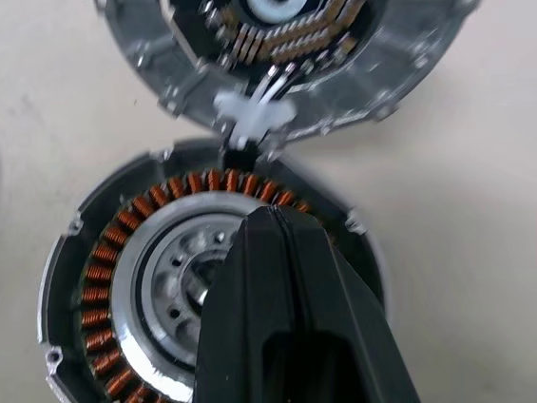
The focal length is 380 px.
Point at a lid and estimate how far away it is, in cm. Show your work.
Pixel: (278, 46)
Edge pixels: (121, 47), (447, 47)
Size in pixels = 447 - 121 = 326 px
Physical size ~ 8.9 cm
Depth = focal length * physical size / size in pixels = 380 * 8.9 / 326 = 10.4 cm
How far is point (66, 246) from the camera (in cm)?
10.6
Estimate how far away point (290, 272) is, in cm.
6.8
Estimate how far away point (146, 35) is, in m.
0.104
